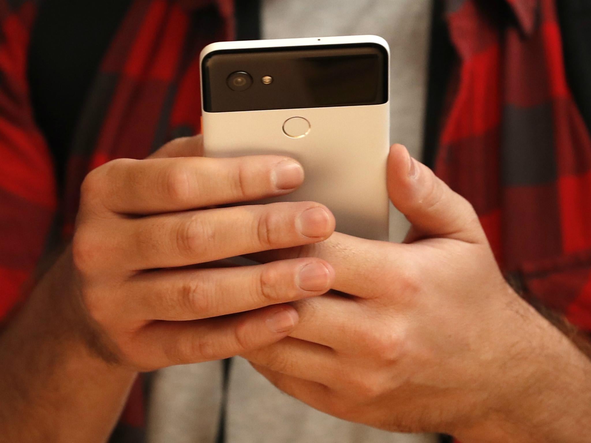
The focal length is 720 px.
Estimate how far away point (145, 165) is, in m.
0.288
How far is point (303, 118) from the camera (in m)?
0.296
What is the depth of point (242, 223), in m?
0.278
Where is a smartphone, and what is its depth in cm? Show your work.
Position in the image: (308, 117)
Endpoints: (211, 44), (388, 204)
Size in pixels = √((388 - 211)² + (204 - 44)²) = 239 px
Real size ≈ 9.8 cm
Distance = focal length × real size / size in pixels = 720 × 9.8 / 239 = 29.5 cm
